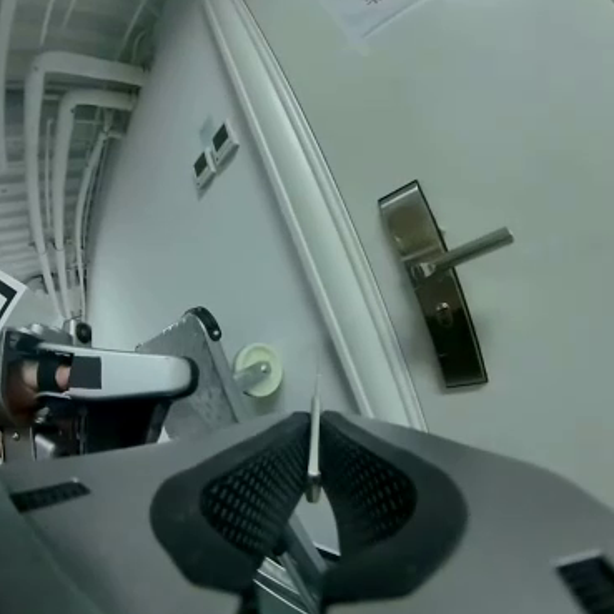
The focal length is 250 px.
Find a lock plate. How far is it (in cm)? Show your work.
Pixel: (411, 225)
Opposite edges: (414, 295), (458, 279)
Size in the image = sqrt((458 - 414)^2 + (295 - 279)^2) = 47 px
Physical size ≈ 7.0 cm
Distance from the camera = focal length * physical size / size in the image = 250 * 7.0 / 47 = 37.2 cm
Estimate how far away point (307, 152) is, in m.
0.44
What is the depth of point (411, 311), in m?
0.40
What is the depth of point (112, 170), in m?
1.28
